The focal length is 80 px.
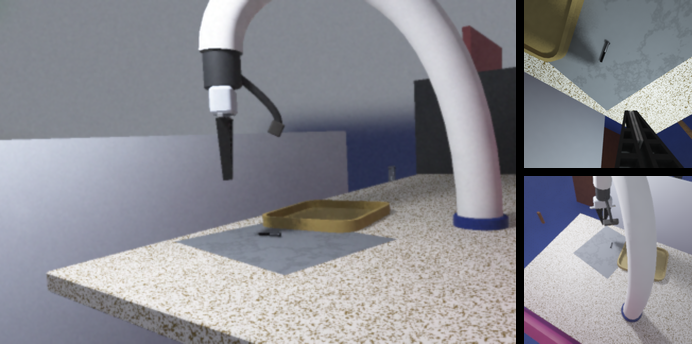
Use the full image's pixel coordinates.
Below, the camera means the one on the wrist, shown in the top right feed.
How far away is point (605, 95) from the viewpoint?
0.22 meters

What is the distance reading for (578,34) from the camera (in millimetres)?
155

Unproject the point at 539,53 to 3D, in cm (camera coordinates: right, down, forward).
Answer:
(-14.5, -6.5, 16.3)

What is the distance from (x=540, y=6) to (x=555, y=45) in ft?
0.20

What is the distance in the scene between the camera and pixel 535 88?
53.8 cm

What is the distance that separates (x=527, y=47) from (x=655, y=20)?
0.25 meters

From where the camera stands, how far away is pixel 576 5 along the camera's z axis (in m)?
0.12

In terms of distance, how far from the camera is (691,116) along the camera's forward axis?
1417 mm

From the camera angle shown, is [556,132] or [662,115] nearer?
[662,115]

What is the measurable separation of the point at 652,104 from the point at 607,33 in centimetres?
22.1

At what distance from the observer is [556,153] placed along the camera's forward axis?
0.38m

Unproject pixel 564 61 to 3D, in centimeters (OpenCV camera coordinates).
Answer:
(-10.0, -5.2, 18.0)

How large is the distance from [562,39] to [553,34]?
0.03 meters

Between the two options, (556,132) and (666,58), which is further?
(556,132)

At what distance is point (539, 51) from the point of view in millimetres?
169

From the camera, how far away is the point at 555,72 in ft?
0.64
